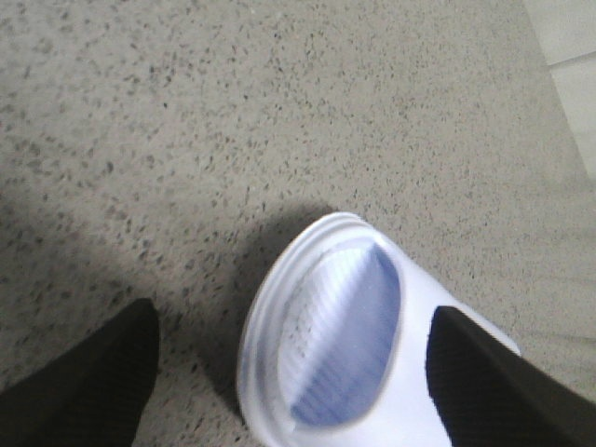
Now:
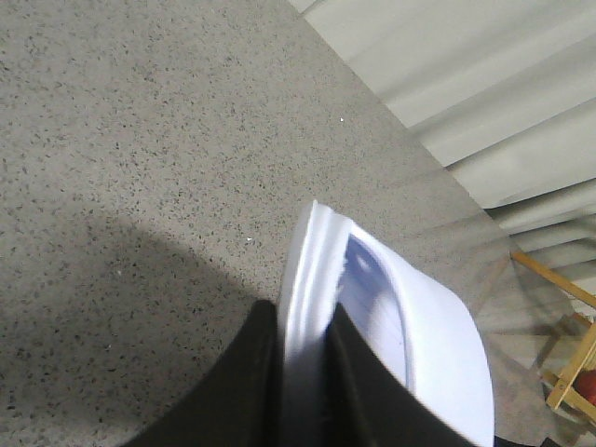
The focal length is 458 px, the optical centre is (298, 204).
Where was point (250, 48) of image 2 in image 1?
[498, 99]
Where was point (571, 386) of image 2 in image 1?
out of view
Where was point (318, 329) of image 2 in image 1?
moved
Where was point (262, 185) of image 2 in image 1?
[471, 273]
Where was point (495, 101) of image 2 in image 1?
out of view
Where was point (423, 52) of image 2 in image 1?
out of view
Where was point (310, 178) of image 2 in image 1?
[515, 273]
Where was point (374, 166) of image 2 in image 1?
[573, 270]
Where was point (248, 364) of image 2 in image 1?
on the gripper
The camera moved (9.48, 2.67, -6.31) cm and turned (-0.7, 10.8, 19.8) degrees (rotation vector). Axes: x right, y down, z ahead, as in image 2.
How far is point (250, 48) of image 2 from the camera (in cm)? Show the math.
Match in image 1: (498, 99)
Lens distortion: small
Without the rotation = (498, 99) rotated by (0.7, -10.8, -19.8) degrees = (359, 55)
Disparity in x = 359 - 250 = 109 px
Pixels from centre = 359 - 298 = 61 px
Depth = (focal length * move right - pixels from centre * move ahead) / disparity = (458 * 9.48 - 61 * (-6.31)) / 109 = (4341.84 - (-384.91)) / 109 = 4726.75 / 109 = 43.4 cm
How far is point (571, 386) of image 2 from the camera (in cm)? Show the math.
Match in image 1: out of view, so can't triangulate
Depth ~ 81.4 cm
